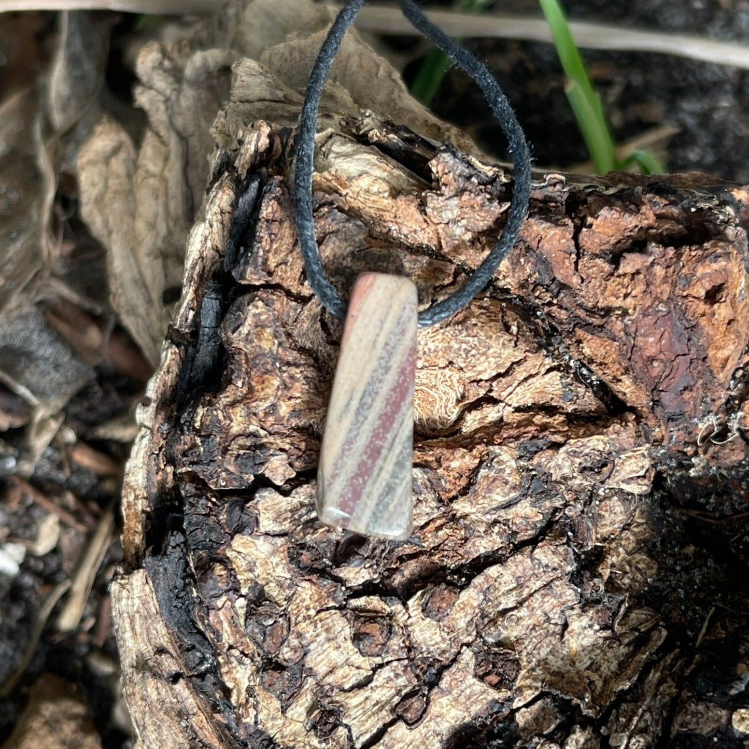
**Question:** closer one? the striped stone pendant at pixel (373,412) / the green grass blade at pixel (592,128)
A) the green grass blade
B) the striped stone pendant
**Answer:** B

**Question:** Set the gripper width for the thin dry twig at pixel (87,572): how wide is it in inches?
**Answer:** 0.1 inches

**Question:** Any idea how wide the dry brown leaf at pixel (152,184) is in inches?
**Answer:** 0.7 inches

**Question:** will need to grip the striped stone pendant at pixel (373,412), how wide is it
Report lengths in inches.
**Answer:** 0.4 inches

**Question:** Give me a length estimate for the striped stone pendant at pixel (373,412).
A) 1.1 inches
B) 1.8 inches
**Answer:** A

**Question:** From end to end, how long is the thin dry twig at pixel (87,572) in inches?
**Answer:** 0.8 inches

